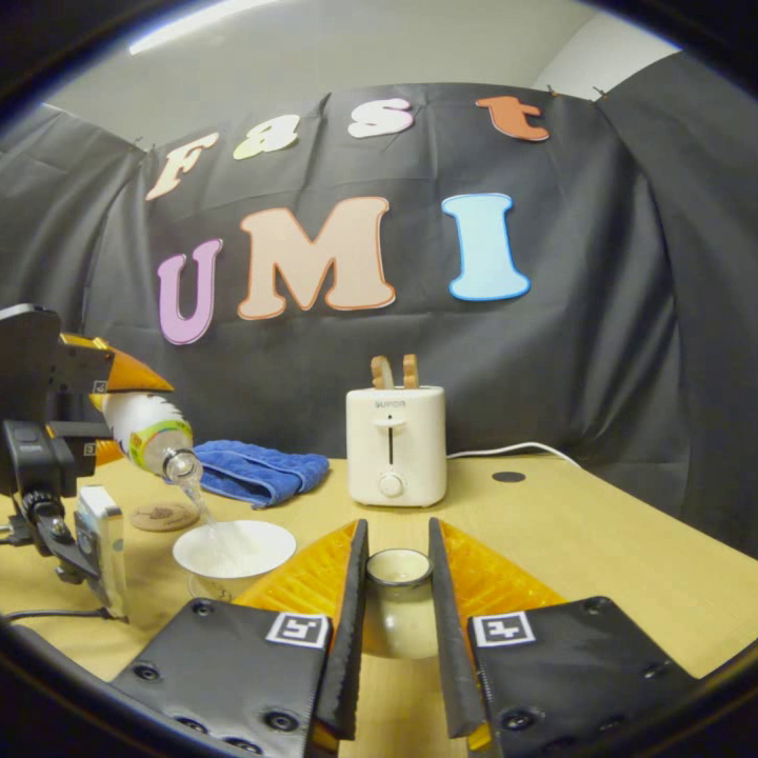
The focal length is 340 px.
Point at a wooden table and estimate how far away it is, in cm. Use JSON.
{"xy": [622, 557], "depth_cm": 23.3}
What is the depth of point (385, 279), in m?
0.760
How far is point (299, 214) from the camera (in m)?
0.781
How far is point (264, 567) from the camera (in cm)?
17.7
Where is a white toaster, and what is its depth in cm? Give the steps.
Pixel: (395, 441)
Opposite edges: (346, 447), (445, 446)
Size in the image = √((445 − 346)² + (447 − 446)²) = 99 px
Actual size ≈ 13.6 cm
Distance = focal length × actual size ÷ size in the image = 340 × 13.6 ÷ 99 = 46.7 cm
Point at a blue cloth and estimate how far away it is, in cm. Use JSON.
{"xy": [250, 471], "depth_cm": 48.9}
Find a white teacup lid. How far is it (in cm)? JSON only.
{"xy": [399, 611], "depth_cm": 9.9}
